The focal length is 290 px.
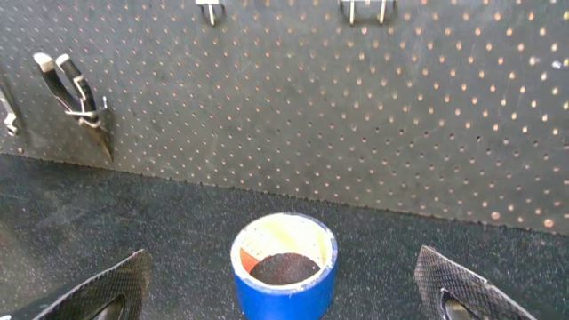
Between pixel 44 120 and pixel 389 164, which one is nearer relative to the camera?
pixel 389 164

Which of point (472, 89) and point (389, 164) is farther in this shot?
point (389, 164)

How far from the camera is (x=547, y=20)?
0.798 feet

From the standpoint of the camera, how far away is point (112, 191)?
1.349 feet

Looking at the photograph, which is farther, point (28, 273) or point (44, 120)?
point (44, 120)

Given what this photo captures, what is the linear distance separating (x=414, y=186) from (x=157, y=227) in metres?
0.309

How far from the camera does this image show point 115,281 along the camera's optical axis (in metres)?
0.077

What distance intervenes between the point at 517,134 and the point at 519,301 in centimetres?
29.3

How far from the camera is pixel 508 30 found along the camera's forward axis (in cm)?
25.3

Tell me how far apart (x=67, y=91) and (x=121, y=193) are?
0.153 metres

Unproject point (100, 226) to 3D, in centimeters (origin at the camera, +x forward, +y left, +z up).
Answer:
(34.9, 22.1, -7.7)

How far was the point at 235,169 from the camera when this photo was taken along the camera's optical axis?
40.1cm

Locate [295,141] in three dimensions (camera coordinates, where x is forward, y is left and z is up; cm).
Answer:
(35.9, -1.6, 2.6)

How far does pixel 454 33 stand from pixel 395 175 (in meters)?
0.157

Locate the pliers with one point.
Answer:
(76,96)

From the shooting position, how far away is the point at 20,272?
0.292 m

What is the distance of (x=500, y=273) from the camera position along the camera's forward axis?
0.279m

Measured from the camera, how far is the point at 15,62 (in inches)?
16.91
